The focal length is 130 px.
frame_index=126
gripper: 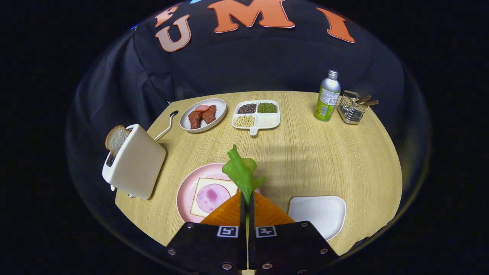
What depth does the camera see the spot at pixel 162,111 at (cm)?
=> 83.6 centimeters or so.
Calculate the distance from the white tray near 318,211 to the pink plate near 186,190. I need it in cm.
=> Around 31.3 centimeters, point to point.
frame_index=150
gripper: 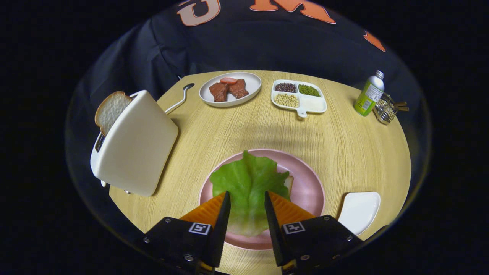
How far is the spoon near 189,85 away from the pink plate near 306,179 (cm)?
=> My estimate is 57.9 centimeters.
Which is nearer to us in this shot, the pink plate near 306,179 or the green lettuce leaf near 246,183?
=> The green lettuce leaf is nearer the lens.
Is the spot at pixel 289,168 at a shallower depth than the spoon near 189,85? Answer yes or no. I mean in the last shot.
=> Yes
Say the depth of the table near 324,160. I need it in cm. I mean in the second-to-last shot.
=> Around 27.9 centimeters.
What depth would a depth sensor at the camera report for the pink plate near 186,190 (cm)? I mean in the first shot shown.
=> Close to 26.4 centimeters.
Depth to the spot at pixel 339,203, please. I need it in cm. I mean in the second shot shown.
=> 17.1 centimeters.
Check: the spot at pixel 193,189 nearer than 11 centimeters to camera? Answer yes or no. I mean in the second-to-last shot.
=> No
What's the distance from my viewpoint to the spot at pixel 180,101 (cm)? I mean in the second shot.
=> The spot at pixel 180,101 sits about 39.1 centimeters away.
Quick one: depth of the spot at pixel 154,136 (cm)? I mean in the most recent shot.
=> Maybe 21.2 centimeters.
